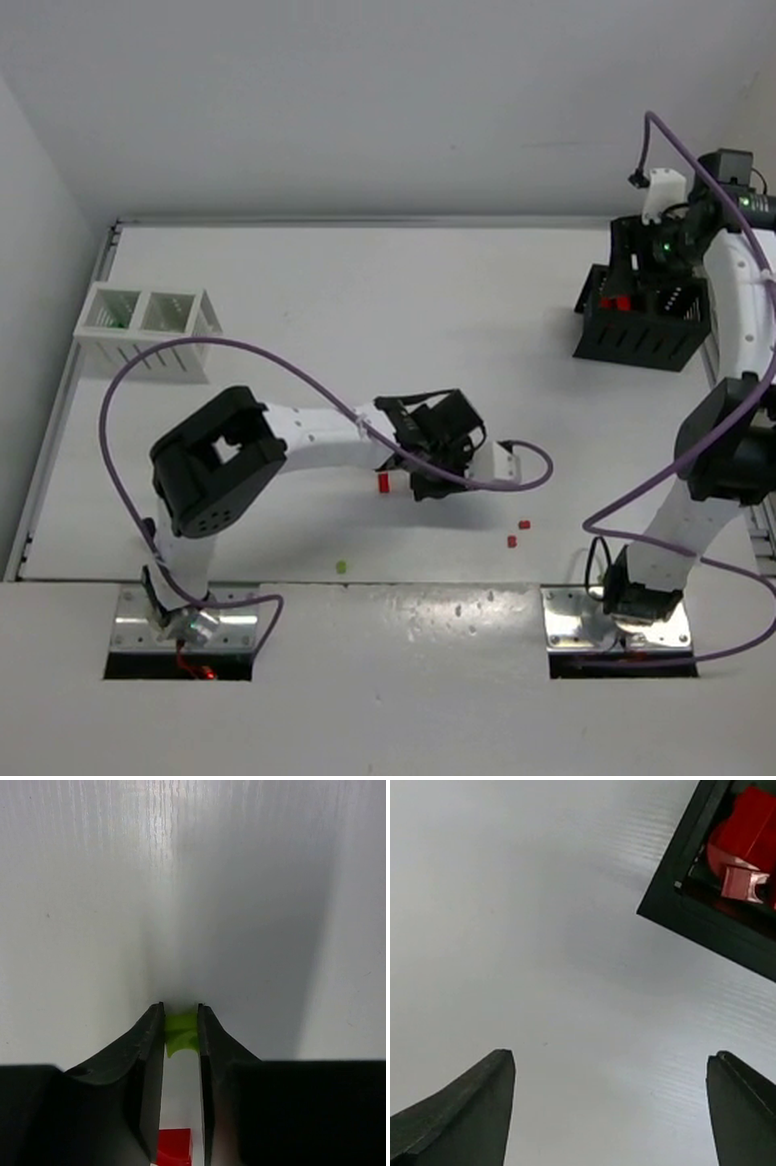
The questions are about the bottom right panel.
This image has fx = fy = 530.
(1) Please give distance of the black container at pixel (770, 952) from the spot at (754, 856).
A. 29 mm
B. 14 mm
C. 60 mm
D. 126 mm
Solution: C.
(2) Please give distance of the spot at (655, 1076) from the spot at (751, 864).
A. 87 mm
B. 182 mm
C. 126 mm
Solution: B.
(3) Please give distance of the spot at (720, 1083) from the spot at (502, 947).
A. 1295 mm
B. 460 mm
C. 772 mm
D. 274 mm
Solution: D.
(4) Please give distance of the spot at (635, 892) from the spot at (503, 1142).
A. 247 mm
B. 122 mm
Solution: A.
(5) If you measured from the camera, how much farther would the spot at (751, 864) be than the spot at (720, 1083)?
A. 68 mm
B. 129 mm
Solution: B.
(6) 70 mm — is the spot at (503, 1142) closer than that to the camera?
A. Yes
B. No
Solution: B.
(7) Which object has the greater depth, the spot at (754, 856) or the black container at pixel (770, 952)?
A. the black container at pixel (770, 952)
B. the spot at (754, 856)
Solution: B.
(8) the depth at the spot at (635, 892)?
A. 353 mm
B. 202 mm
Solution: A.
